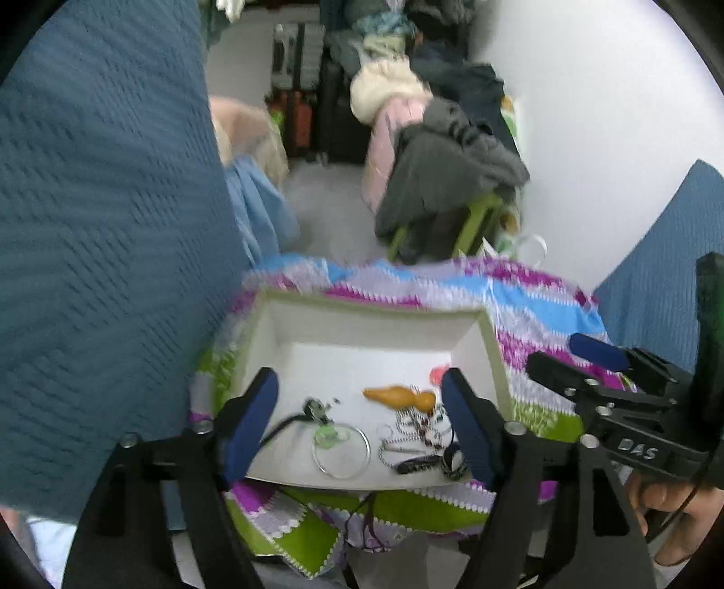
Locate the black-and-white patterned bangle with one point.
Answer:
[453, 463]

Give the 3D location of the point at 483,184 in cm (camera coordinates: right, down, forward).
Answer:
(31.2, -28.3, 62.7)

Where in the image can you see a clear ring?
(342, 449)

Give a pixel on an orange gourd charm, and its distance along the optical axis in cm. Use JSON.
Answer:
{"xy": [400, 398], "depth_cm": 30.2}

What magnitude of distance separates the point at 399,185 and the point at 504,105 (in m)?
0.574

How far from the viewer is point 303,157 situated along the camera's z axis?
147.1 cm

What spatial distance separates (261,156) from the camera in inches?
21.76

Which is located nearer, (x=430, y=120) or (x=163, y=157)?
(x=163, y=157)

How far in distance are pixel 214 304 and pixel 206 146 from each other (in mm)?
166

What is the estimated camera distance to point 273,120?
1.043 m

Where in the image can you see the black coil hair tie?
(417, 463)

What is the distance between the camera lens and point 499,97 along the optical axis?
2.520 ft

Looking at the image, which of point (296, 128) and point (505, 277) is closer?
point (505, 277)

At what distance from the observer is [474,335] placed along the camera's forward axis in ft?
0.990

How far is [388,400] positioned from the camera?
30.1 centimetres

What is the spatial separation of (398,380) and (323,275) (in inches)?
6.87

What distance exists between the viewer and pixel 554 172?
0.671 metres

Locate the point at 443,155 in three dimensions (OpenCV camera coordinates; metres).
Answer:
(0.226, -0.385, 0.681)

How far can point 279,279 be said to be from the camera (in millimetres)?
313

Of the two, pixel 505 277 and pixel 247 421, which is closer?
pixel 247 421

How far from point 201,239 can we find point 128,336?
128mm
